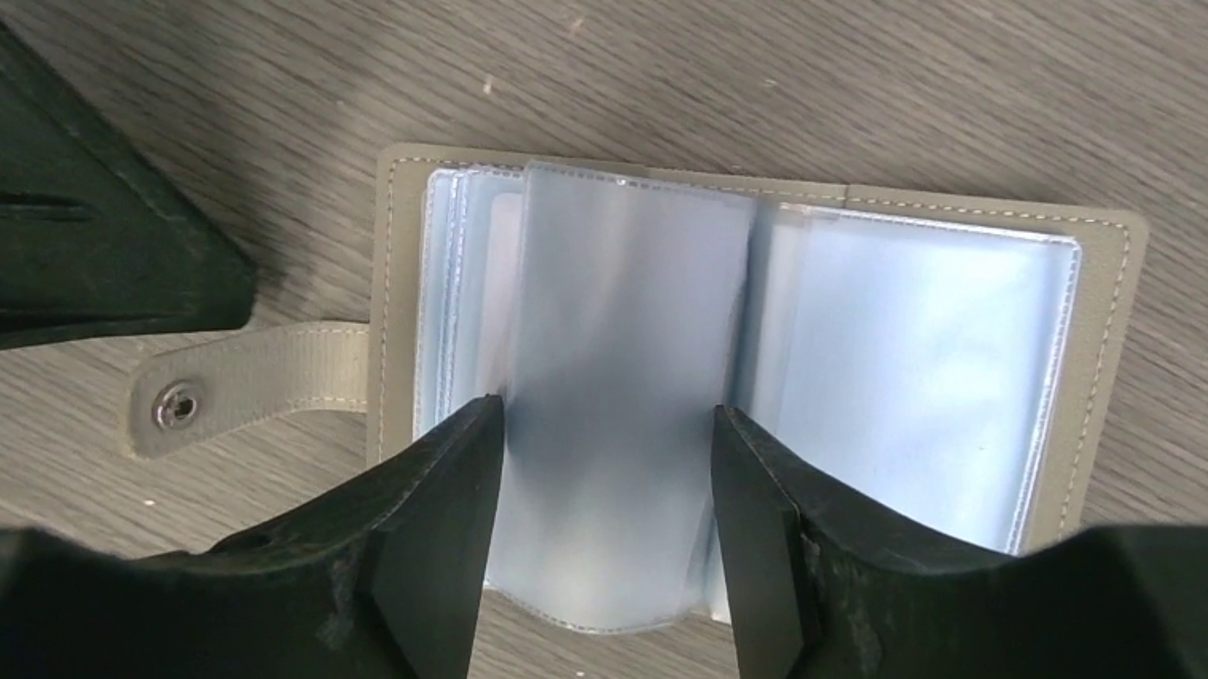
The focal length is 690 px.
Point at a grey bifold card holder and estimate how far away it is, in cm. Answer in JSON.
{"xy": [622, 294], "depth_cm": 14.4}
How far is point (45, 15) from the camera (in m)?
0.15
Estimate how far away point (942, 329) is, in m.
0.15
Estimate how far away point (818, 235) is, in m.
0.15
